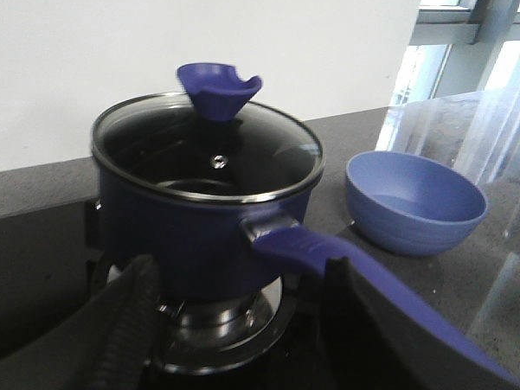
the blue knob ahead of fingertips along the approach axis: 17.6 cm.
horizontal and vertical gripper correction for the blue knob: 1.3 cm left / 2.0 cm up.
the pot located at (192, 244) from gripper fingertips: 14.5 cm.
